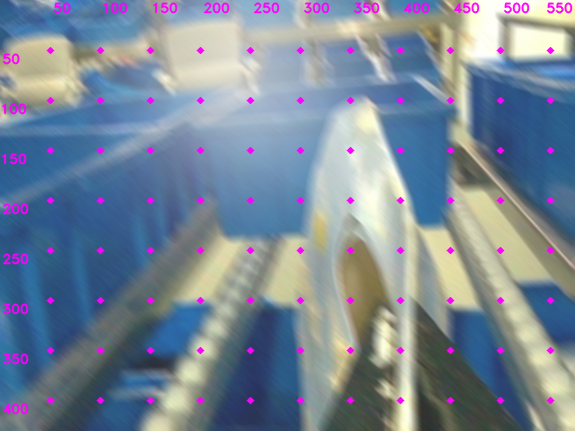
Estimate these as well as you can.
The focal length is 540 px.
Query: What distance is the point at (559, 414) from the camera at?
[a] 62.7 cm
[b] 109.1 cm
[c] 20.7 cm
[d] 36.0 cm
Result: d
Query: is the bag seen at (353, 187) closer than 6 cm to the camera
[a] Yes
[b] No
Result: b
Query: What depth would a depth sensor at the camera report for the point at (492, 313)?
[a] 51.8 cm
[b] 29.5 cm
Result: a
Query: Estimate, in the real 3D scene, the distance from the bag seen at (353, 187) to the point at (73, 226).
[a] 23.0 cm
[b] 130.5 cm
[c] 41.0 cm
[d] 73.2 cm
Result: c
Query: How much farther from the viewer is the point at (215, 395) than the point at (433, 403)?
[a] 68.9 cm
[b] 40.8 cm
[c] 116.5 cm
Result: b
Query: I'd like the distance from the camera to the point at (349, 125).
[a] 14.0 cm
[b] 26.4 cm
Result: a
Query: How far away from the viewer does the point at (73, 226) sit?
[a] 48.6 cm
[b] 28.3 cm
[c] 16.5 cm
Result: a
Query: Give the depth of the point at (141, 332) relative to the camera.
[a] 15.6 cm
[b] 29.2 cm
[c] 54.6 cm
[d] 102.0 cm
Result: c
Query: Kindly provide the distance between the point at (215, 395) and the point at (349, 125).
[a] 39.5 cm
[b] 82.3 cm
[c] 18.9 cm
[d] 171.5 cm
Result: a
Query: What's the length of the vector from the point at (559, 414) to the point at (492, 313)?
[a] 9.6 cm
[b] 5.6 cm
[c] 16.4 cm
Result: c
